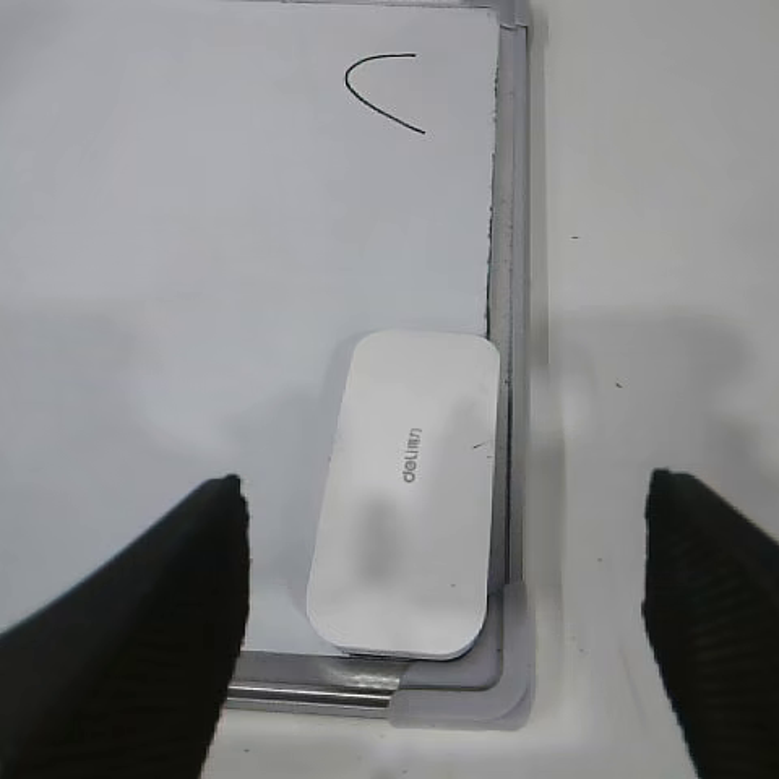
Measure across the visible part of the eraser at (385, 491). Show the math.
True size ≈ 6.2 cm
Edge pixels: (325, 488), (492, 499)
Size in the image = sqrt((492 - 325)^2 + (499 - 488)^2) = 167 px
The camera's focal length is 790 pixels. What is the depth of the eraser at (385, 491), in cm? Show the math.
Distance = focal length * true size / size in the image = 790 * 6.2 / 167 = 29.3 cm
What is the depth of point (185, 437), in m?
0.344
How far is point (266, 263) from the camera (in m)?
0.401
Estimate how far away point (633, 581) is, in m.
0.313
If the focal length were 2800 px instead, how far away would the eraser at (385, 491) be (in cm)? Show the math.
Distance = focal length * true size / size in the image = 2800 * 6.2 / 167 = 104.0 cm
